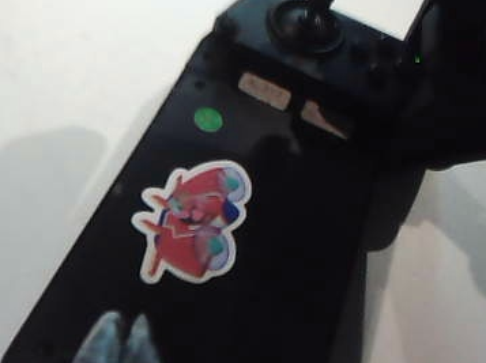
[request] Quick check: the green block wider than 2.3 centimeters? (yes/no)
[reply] I can't tell, because I don't see any green block.
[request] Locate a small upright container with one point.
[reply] I can't see the small upright container here.
